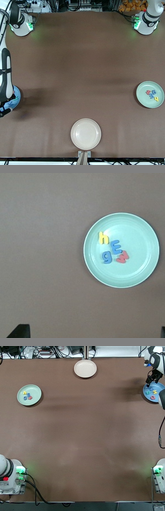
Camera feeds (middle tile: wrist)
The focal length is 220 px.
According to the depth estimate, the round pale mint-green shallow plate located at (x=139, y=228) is 58 cm from the camera.
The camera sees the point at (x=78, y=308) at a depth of 64 cm.
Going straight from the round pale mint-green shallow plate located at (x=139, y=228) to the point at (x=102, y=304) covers 24 cm.
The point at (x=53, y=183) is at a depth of 62 cm.
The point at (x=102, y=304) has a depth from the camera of 63 cm.
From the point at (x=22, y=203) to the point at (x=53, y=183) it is 10 cm.
